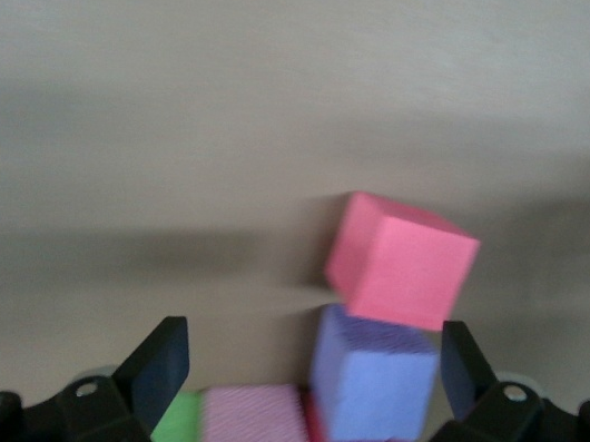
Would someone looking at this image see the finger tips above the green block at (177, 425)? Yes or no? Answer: Yes.
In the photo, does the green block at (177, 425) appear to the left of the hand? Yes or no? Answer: Yes
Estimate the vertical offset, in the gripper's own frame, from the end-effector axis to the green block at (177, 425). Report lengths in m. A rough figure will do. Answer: Move 0.09 m down.
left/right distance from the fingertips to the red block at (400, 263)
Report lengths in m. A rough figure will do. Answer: I'd say 0.04 m right.
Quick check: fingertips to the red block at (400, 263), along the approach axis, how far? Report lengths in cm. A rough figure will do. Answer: Close to 6 cm.
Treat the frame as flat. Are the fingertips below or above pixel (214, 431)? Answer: In the frame, the fingertips are above pixel (214, 431).
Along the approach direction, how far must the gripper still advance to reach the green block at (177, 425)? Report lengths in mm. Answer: I'd say 86 mm.
